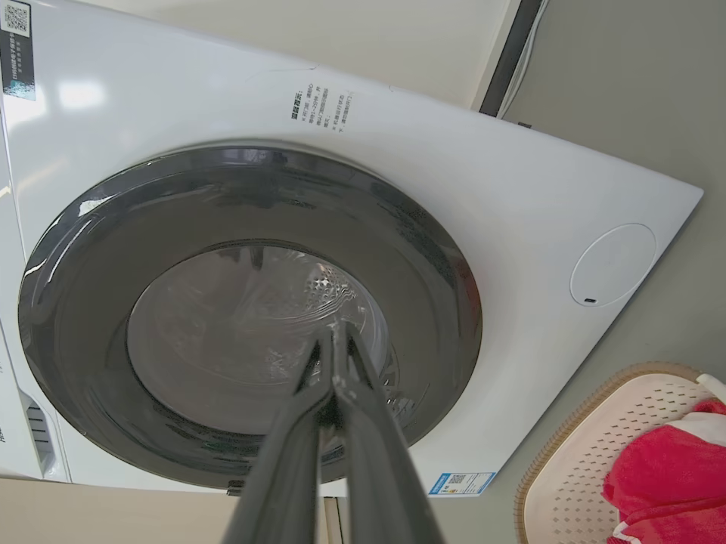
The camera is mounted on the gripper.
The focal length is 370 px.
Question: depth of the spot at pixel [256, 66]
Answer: approximately 25.8 centimeters

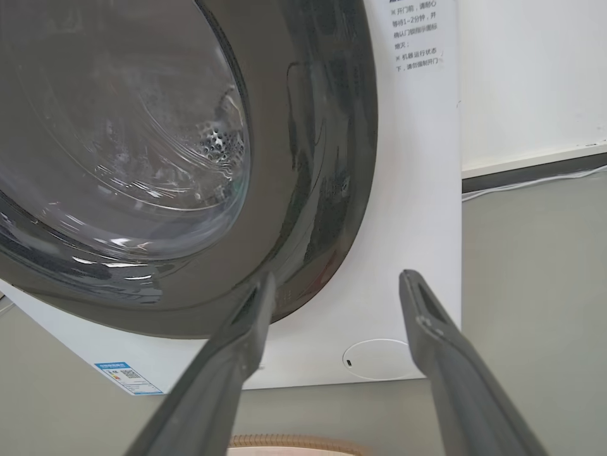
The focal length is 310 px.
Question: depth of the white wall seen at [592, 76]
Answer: approximately 52.2 centimeters

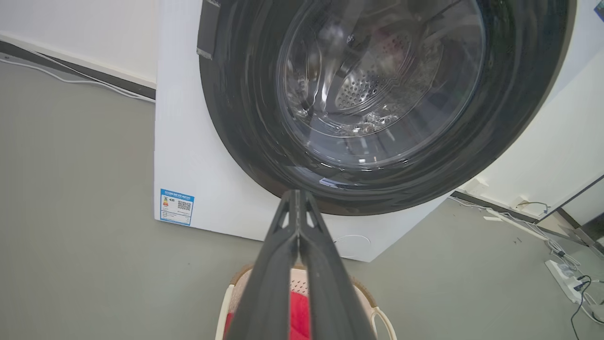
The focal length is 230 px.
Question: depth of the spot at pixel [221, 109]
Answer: approximately 31.4 centimeters

